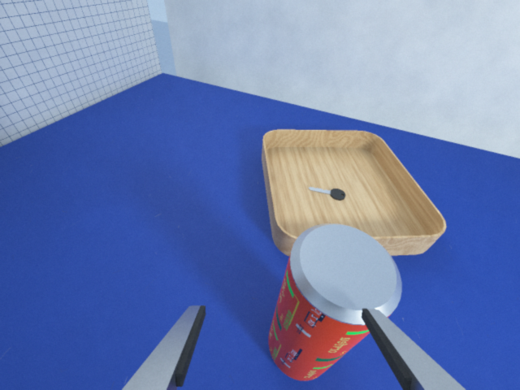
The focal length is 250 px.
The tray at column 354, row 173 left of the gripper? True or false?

False.

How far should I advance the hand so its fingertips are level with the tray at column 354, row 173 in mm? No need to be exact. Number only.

292

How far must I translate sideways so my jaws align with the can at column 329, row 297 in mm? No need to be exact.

right 20

